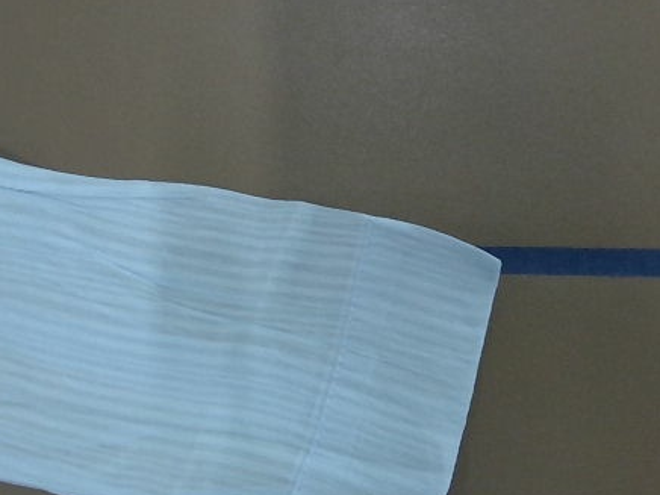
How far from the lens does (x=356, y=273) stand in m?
0.254

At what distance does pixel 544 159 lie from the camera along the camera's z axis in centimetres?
25.5

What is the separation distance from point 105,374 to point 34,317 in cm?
3.5

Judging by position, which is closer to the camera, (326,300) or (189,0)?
(326,300)

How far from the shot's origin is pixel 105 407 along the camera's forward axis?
0.254 m

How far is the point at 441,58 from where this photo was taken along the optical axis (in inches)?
10.36

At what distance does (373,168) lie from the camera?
0.260 meters

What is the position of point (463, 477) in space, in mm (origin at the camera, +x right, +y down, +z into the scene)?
(47, 80, 243)

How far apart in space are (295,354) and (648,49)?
6.71 inches

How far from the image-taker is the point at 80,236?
0.264 metres

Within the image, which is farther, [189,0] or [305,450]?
[189,0]

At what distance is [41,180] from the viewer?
0.267 metres

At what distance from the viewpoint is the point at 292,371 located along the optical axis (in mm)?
250

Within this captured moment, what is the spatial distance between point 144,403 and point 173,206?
0.073 meters

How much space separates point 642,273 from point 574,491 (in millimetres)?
80

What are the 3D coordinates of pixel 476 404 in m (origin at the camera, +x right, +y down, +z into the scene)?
(0.052, 0.056, 0.246)

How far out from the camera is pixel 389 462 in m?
0.242

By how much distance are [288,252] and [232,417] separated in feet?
0.205

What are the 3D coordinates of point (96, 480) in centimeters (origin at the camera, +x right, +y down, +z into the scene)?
(-8.4, 8.4, 25.0)
